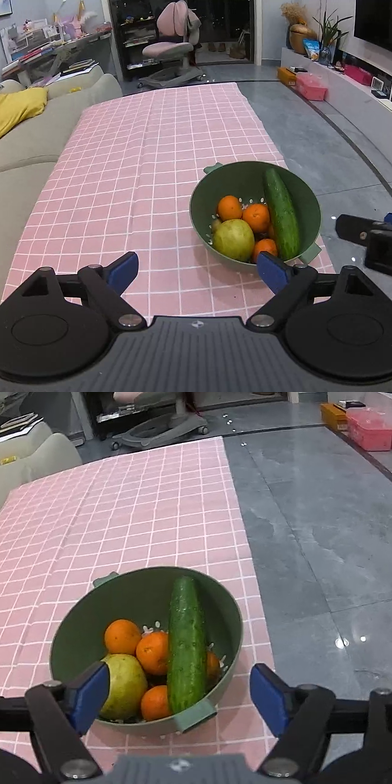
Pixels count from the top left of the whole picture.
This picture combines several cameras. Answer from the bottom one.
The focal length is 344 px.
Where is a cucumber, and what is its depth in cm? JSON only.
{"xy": [186, 642], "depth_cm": 32.1}
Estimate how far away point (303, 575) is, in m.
1.039
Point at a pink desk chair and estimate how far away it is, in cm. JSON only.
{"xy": [158, 394], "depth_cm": 187.8}
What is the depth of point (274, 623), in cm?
92.9
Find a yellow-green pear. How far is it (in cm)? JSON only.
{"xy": [124, 683], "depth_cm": 32.3}
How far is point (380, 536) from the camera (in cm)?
109.5
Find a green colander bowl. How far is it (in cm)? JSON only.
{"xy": [131, 596], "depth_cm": 41.2}
